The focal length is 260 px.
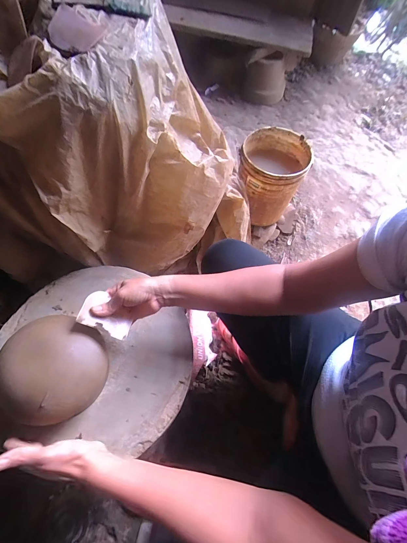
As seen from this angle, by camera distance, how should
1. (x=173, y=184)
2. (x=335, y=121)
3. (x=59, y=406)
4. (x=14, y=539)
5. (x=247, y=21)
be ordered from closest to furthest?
1. (x=59, y=406)
2. (x=173, y=184)
3. (x=14, y=539)
4. (x=247, y=21)
5. (x=335, y=121)

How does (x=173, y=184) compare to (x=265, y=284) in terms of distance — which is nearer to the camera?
(x=265, y=284)

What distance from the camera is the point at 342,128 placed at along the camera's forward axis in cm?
103.5

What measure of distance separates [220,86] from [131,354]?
108.9cm

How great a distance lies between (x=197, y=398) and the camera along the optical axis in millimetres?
626

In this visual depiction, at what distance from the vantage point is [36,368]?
1.141 feet

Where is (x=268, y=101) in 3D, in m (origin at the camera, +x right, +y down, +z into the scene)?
(0.265, -0.695, 1.060)

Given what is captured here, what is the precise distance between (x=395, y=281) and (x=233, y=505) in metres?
0.286

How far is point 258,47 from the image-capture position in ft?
3.041

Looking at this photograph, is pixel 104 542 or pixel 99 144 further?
pixel 104 542

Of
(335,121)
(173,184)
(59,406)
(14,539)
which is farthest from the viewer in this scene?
(335,121)

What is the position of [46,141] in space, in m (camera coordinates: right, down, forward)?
(-0.209, -0.173, 0.348)

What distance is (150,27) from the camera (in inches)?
14.42

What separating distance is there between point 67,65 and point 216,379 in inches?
26.00

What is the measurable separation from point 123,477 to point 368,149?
1.212m

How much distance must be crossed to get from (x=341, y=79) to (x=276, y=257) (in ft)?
3.217

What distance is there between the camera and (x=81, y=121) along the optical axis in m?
0.340

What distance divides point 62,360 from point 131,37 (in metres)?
0.446

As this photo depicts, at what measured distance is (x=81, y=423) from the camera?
416 millimetres

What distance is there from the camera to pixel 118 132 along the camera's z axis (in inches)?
14.66

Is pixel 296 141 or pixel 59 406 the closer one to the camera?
pixel 59 406

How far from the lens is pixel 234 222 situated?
627mm

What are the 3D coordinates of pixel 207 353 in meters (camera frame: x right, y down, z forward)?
(0.011, 0.224, 0.716)
